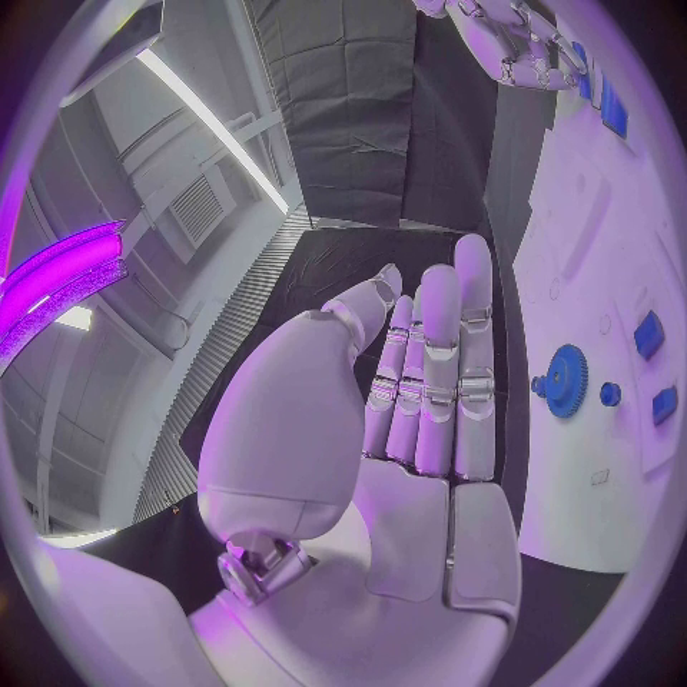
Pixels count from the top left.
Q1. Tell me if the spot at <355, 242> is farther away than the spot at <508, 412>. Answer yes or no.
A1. yes

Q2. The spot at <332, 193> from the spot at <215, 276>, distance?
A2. They're about 102 cm apart.

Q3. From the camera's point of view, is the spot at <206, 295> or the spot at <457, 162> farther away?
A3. the spot at <206, 295>

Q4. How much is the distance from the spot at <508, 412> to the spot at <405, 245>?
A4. Somewhere around 99 cm.

